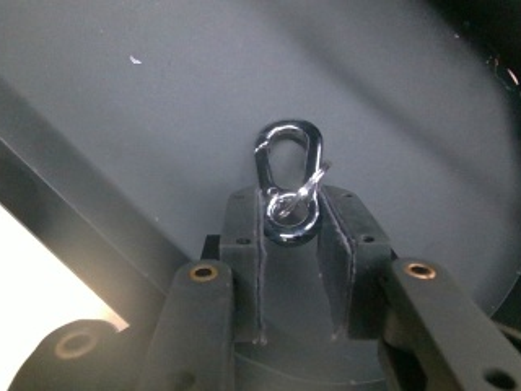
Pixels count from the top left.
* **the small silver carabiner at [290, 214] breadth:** 1.9 centimeters
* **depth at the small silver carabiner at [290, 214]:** 10.4 centimeters
